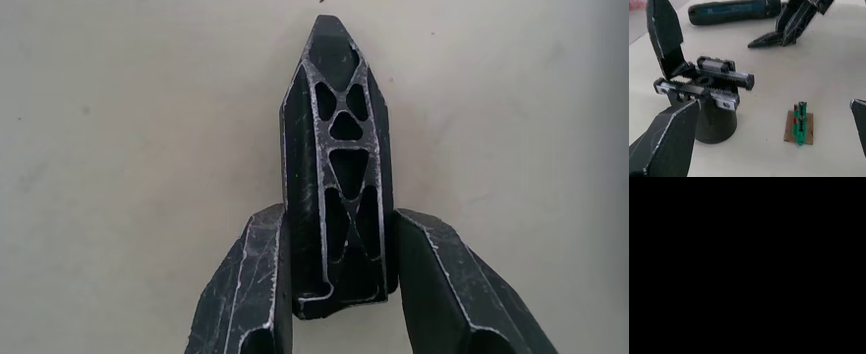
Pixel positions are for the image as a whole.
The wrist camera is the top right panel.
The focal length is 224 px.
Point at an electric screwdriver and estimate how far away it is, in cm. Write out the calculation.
Position in the image: (733, 10)
Endpoints: (733, 0), (736, 20)
Span in pixels = √((736 - 733)² + (20 - 0)²) = 20 px
True span ≈ 3.5 cm
Distance = focal length × true span / span in pixels = 224 × 3.5 / 20 = 39.2 cm
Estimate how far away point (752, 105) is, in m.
0.260
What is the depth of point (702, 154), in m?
0.212
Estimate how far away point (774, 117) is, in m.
0.245
